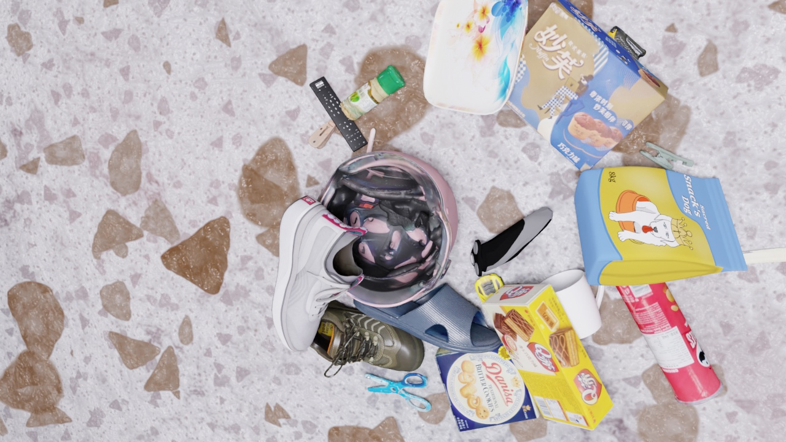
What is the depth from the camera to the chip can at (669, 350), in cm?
87.4
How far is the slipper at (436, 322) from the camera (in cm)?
94.7
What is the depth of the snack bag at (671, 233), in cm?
81.2
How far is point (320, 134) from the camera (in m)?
0.977
